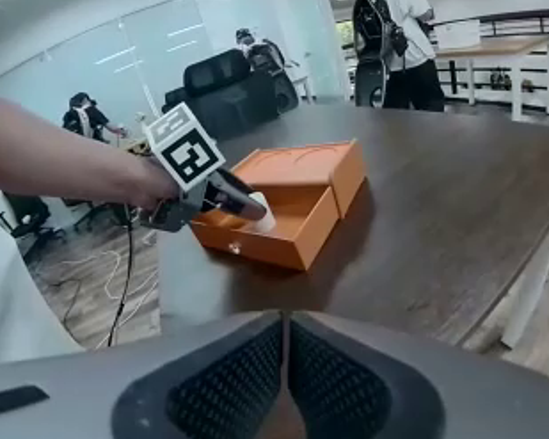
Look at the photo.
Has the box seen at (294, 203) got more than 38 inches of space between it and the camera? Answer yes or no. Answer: No.
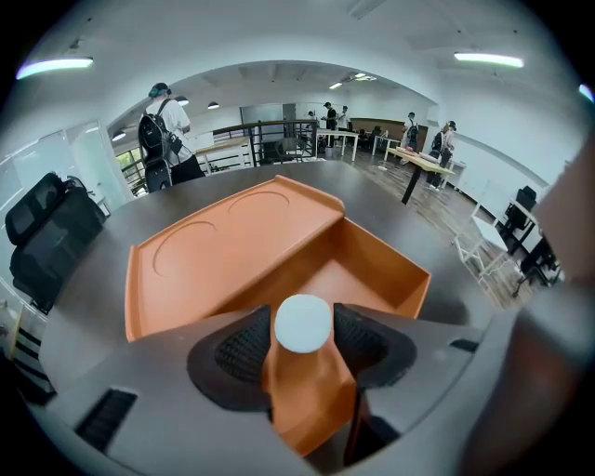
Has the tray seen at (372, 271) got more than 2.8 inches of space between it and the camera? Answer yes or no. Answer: Yes.
